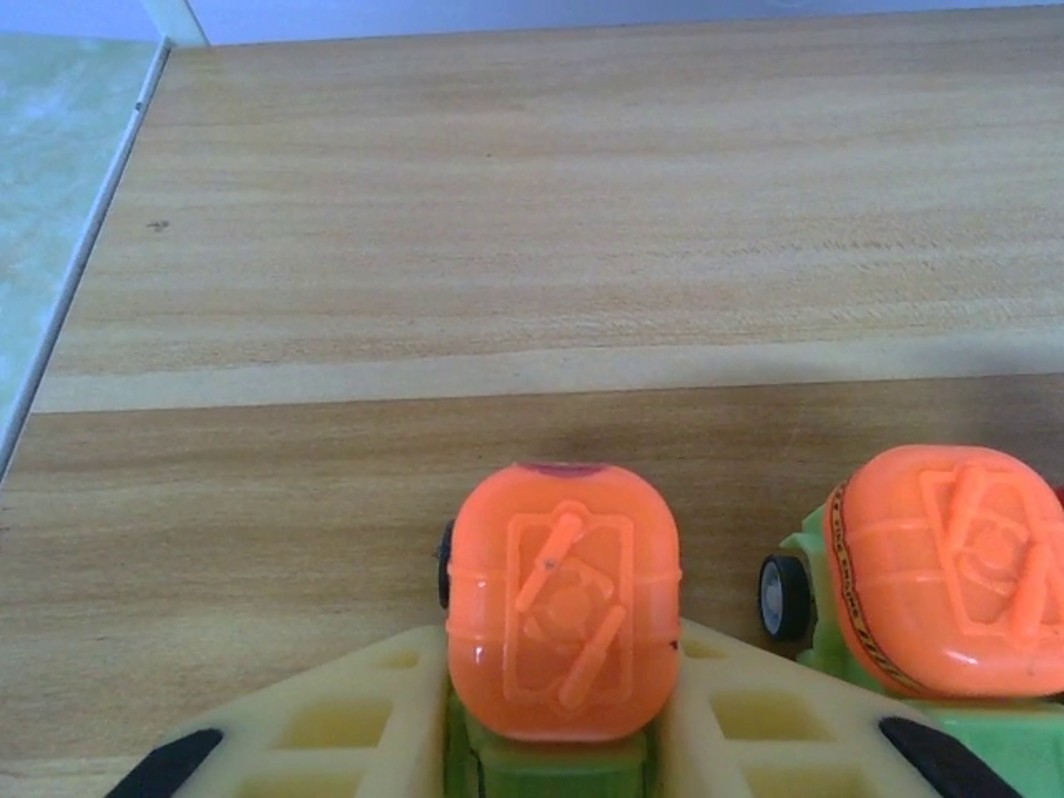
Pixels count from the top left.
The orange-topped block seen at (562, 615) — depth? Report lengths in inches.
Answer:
2.5in.
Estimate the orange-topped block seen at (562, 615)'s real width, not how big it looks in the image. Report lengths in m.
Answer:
0.023m.
